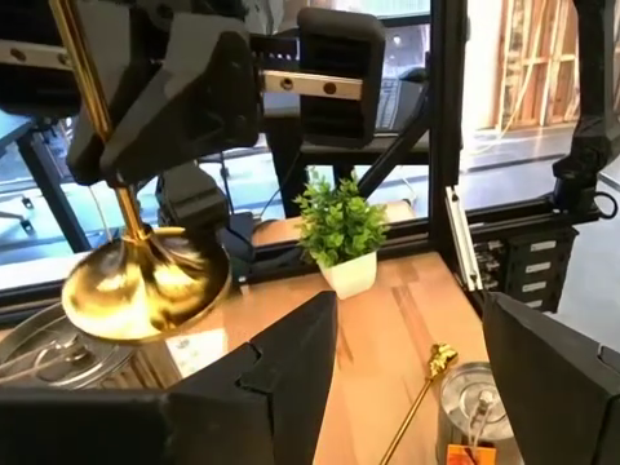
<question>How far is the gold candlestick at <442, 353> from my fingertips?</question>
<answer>38.3 cm.</answer>
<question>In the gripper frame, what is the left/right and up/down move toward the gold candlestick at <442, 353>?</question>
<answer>6.9 cm to the right / 22.7 cm down.</answer>
